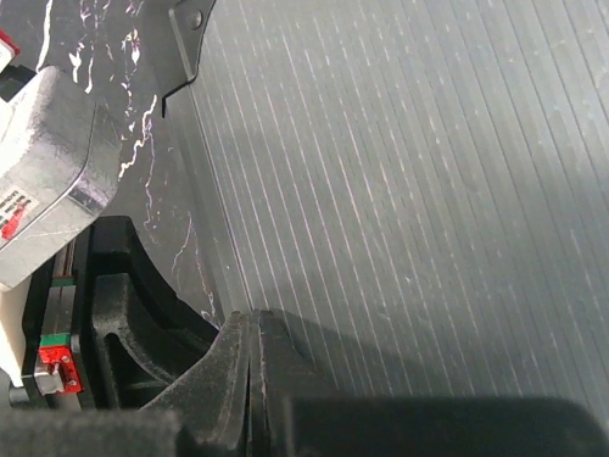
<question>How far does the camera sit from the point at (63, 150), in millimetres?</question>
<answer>110 millimetres</answer>
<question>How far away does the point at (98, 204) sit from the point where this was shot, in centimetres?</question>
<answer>11.6 centimetres</answer>
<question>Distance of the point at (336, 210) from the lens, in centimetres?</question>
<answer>14.0 centimetres</answer>
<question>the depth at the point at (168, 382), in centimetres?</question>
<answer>16.7 centimetres</answer>
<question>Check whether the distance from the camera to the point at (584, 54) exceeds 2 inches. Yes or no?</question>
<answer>Yes</answer>
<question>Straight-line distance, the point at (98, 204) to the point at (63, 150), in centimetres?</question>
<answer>1.4 centimetres</answer>
